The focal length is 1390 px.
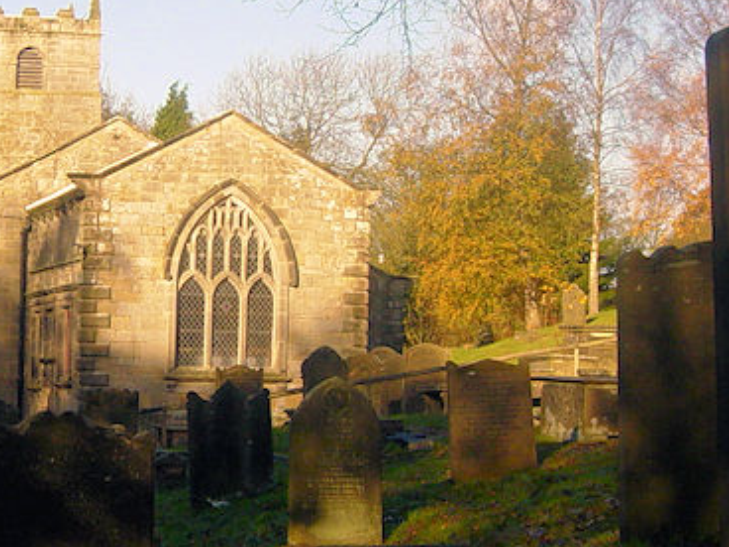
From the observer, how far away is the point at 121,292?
88.7 ft

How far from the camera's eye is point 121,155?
110ft

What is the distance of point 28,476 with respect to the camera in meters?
8.38

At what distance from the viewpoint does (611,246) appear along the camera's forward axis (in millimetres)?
48797

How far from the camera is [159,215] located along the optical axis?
27429 mm

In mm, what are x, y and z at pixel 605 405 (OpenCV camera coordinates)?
(2682, 1467, 16066)

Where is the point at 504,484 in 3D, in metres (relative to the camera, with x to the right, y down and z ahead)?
(1.27, 1.93, 13.10)

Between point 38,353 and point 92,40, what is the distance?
15850 mm

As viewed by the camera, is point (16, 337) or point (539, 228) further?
point (539, 228)

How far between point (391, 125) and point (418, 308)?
6352 mm

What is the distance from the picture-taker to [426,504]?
508 inches

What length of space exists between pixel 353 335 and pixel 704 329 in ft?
67.0

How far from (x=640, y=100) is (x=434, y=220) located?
688 centimetres

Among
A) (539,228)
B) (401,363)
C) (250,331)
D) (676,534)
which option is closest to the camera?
(676,534)

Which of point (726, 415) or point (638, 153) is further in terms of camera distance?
point (638, 153)

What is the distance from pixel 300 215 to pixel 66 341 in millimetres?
5471

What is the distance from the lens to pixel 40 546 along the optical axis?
834 cm

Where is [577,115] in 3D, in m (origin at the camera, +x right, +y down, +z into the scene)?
(6.01, -4.48, 39.89)

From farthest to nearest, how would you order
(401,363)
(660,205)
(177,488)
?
1. (660,205)
2. (401,363)
3. (177,488)

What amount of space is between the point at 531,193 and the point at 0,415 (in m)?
24.5

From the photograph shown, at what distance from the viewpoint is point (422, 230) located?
138 ft

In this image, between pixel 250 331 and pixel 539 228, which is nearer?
pixel 250 331

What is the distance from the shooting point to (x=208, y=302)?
27.9 meters
